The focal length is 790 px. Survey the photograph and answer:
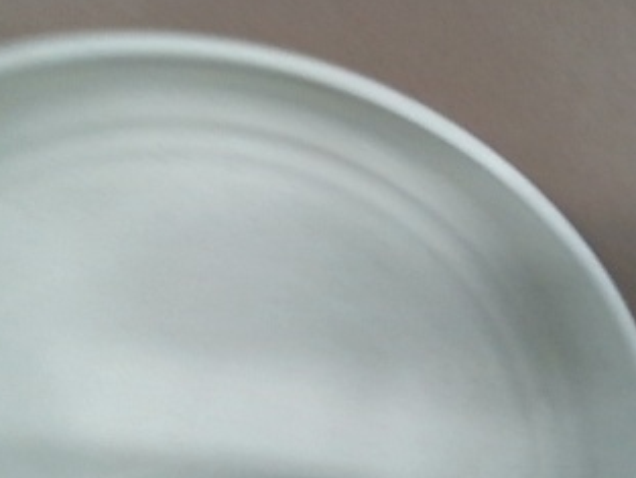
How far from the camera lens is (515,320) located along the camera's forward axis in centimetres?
15.2

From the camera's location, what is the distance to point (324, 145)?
14.3cm

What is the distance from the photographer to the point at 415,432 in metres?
0.165

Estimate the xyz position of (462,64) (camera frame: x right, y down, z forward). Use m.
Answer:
(0.028, -0.034, 0.157)

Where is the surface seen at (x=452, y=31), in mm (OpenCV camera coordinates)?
(26, -40, 156)

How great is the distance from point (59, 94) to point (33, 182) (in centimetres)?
2.2

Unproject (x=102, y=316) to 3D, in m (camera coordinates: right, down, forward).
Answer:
(-0.043, 0.015, 0.156)

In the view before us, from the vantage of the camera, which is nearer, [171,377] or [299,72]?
[299,72]

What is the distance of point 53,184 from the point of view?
14.6 cm

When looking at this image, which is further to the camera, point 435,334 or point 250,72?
point 435,334

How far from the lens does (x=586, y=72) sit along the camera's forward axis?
0.159 metres

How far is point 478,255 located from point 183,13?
72 millimetres

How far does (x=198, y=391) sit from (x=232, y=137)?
5.4cm

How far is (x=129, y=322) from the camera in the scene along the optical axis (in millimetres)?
156

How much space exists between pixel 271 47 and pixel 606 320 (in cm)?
8.1

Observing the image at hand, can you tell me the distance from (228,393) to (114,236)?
3.9 centimetres

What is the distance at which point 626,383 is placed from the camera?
0.474ft

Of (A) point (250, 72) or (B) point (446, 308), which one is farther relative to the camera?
(B) point (446, 308)

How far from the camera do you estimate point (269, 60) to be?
133mm

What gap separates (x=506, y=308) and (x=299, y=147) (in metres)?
0.050

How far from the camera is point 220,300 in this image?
0.515 ft
